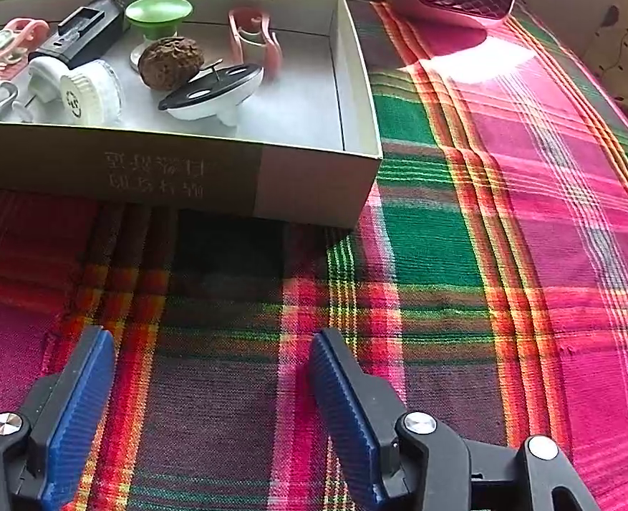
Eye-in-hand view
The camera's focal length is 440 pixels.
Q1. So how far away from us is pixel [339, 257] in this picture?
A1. 153 mm

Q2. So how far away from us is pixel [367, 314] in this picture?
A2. 142 mm

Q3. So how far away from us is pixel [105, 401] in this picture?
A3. 103 mm

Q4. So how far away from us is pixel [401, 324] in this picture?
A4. 143 mm

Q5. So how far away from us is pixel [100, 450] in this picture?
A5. 101 mm

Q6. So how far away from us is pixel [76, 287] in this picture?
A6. 125 mm

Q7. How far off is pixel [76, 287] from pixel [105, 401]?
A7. 42 mm

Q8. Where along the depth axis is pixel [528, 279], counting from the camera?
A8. 165 mm

